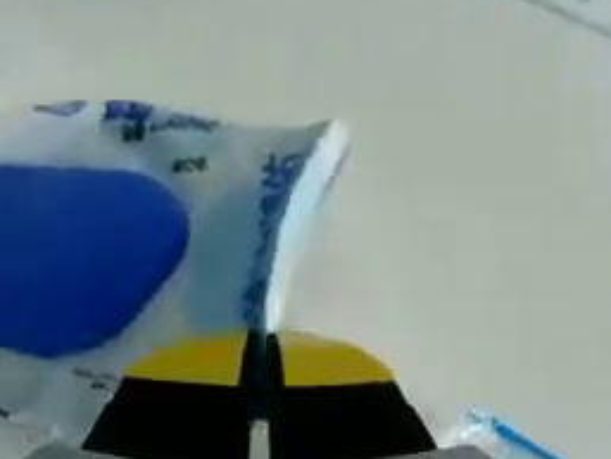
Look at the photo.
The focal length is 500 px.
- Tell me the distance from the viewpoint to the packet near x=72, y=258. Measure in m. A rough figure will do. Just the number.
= 0.17
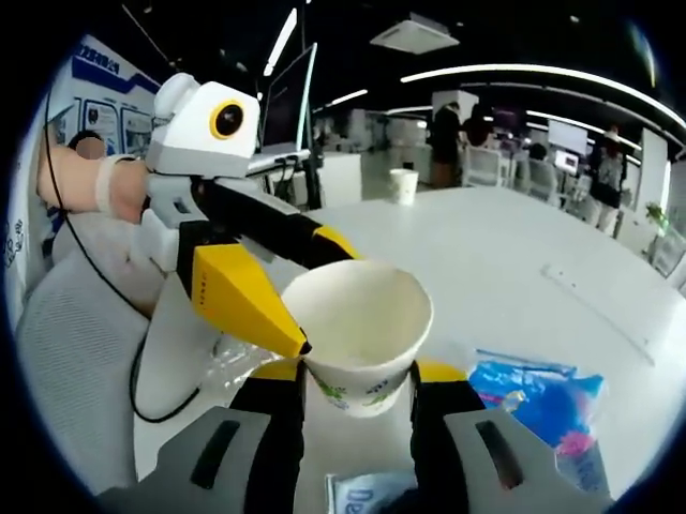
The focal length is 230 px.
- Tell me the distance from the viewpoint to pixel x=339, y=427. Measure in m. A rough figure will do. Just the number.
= 0.13
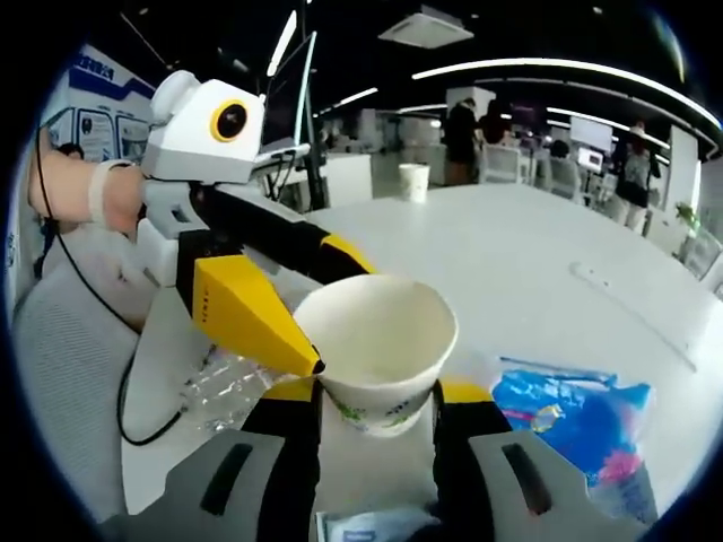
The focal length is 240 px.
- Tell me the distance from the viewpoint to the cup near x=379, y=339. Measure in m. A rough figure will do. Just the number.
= 0.13
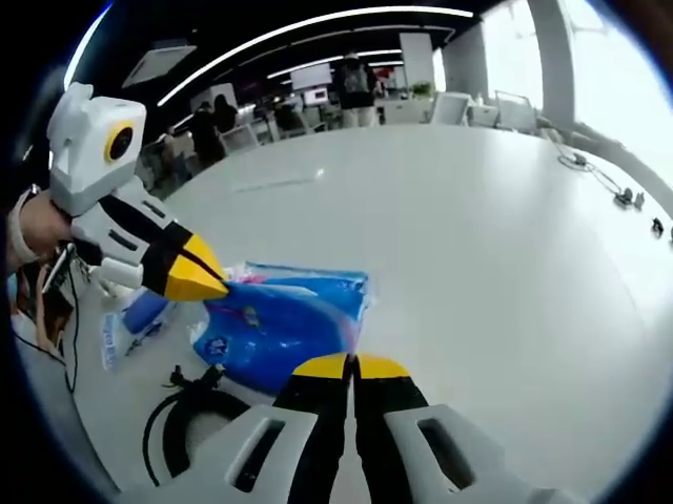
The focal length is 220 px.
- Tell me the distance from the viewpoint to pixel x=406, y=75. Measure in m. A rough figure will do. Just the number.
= 3.64
